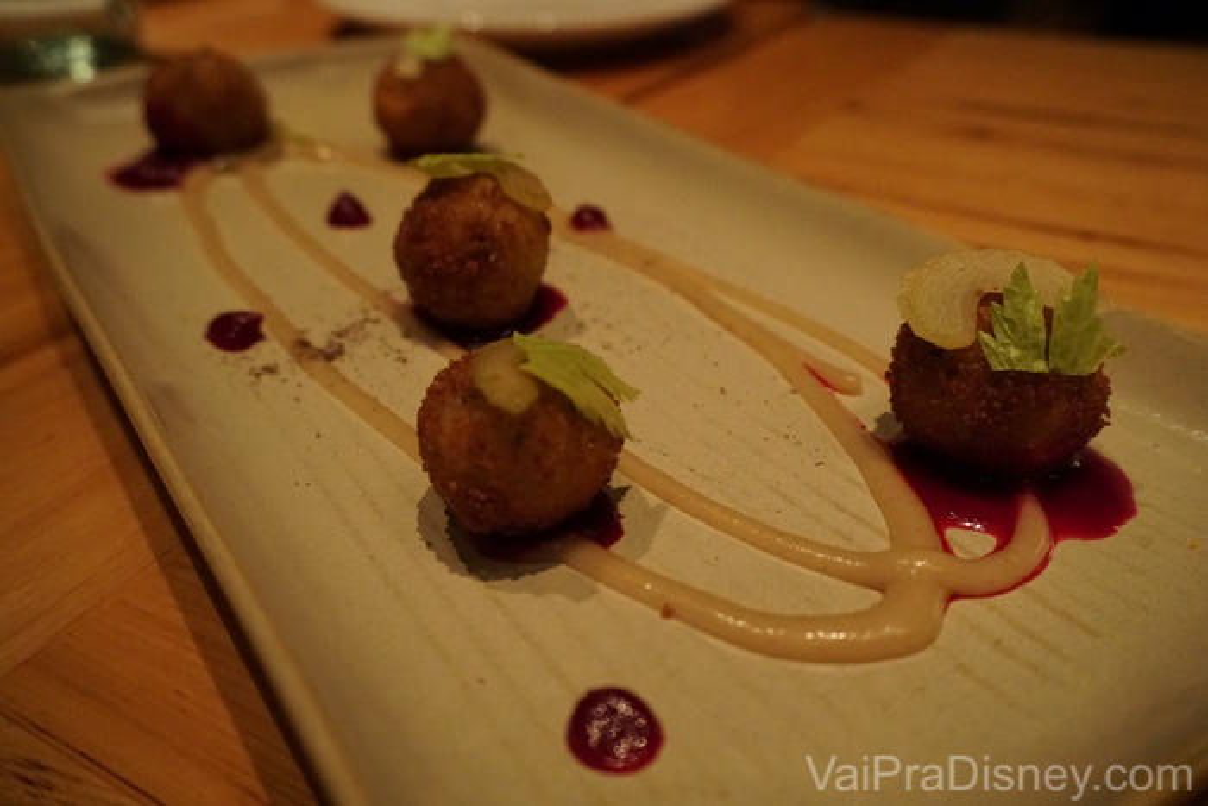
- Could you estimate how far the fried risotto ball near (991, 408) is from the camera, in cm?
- Somewhere near 25.2 cm.
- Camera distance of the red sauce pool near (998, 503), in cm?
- About 25.6 cm from the camera.
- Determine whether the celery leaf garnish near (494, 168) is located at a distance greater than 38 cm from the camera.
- no
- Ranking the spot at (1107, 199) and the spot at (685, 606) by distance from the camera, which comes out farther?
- My answer is the spot at (1107, 199).
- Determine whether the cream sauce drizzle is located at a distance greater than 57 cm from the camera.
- no
